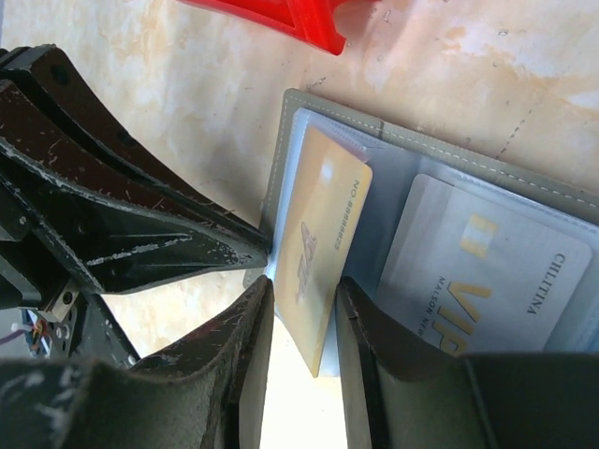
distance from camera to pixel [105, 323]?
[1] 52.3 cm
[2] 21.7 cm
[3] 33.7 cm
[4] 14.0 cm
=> 3
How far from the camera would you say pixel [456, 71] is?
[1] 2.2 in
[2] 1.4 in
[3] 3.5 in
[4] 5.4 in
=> 4
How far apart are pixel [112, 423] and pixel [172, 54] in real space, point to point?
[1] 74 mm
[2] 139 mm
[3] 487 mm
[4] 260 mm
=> 4
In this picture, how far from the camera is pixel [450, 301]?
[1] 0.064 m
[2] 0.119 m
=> 2
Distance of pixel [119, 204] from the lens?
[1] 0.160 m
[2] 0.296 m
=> 1
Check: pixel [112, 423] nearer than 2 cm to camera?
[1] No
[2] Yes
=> 1
